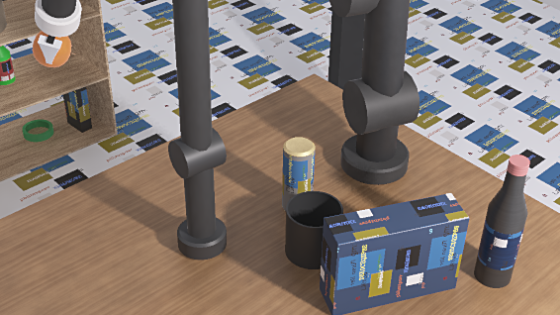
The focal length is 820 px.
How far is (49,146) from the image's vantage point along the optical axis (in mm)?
2697

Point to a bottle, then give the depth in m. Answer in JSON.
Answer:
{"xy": [504, 227], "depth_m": 1.204}

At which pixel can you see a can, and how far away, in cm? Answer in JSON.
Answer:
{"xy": [297, 167], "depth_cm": 134.9}

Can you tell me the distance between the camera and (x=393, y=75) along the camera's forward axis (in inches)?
54.40

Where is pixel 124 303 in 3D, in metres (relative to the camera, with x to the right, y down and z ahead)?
(-0.234, 0.220, 1.249)

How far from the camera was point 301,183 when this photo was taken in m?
1.37

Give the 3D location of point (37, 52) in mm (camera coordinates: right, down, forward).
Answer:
(-467, -201, 1618)

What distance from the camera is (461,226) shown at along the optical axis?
1.20 metres

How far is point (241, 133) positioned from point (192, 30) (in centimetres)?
53.6

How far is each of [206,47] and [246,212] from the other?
1.282ft

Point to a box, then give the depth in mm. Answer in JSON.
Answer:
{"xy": [391, 253], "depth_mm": 1183}

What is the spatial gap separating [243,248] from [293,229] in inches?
4.43

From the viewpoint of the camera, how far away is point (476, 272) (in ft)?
4.24

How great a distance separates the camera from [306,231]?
4.146ft

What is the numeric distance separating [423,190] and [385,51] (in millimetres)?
280

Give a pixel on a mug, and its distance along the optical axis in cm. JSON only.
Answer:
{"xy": [304, 237], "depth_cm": 127.2}

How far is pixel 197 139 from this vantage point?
1.20m

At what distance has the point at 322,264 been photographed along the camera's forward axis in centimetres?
123.7
